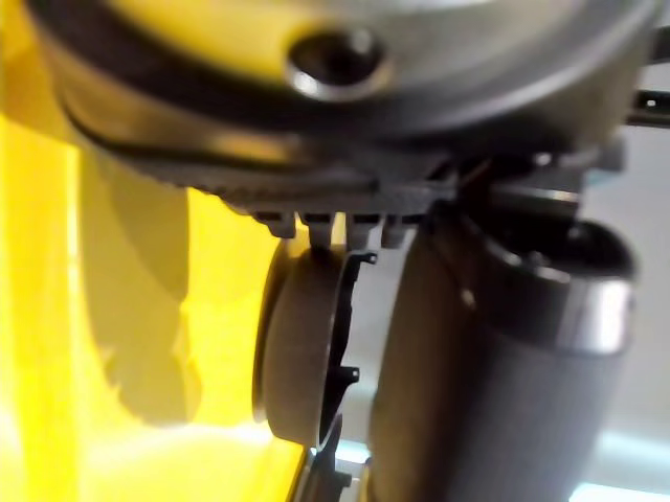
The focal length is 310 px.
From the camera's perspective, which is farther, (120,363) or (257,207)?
(120,363)

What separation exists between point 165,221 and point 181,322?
44mm

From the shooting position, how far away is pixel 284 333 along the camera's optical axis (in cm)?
18.1

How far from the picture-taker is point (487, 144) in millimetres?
50

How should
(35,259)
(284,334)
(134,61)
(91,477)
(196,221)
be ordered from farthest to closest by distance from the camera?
(284,334) > (196,221) > (91,477) > (35,259) > (134,61)

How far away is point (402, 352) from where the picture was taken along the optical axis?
69 mm

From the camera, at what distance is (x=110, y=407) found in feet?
0.339

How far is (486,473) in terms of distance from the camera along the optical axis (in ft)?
0.198

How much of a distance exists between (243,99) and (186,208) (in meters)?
0.089

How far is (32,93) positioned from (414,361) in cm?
10.1

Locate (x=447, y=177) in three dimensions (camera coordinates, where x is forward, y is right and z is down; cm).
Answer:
(5.8, 1.9, -1.7)

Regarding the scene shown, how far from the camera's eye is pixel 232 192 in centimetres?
6.9

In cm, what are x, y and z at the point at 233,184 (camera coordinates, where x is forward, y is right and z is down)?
(6.4, -2.3, -1.7)

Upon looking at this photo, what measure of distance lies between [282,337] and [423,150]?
0.151 metres

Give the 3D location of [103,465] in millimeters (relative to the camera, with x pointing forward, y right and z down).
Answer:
(103, -81, 65)

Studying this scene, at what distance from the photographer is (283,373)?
18.1 cm

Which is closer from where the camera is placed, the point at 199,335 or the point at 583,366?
the point at 583,366

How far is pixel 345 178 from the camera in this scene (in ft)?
0.198

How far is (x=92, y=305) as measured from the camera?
91 millimetres

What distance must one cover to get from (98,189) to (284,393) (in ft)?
0.455

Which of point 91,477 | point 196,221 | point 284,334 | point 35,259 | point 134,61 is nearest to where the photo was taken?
point 134,61

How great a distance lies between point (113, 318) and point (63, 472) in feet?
0.147

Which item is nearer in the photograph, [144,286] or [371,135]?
[371,135]
